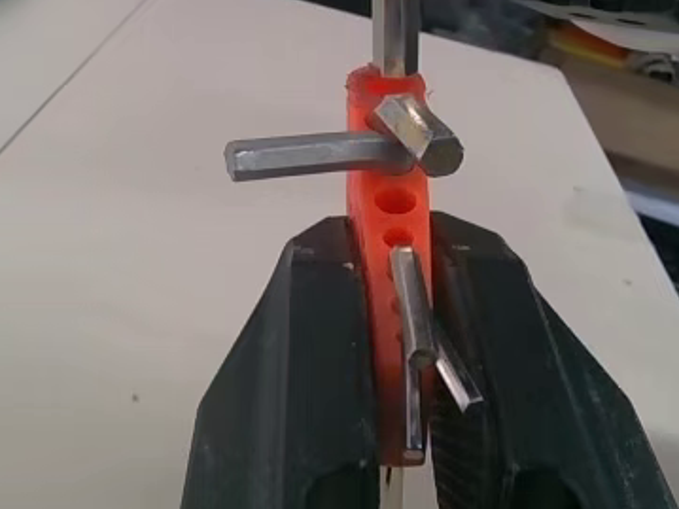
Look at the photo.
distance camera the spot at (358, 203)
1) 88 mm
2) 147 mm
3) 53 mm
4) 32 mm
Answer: 1
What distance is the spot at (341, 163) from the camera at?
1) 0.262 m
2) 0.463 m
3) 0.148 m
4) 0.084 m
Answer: 4
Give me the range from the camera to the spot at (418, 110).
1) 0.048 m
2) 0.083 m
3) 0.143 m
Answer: 2
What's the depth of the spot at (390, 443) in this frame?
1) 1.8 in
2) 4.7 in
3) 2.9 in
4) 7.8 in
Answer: 3
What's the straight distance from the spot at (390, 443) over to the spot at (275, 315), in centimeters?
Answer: 1.7 cm.
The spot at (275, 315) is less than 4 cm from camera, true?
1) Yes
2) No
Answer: 2
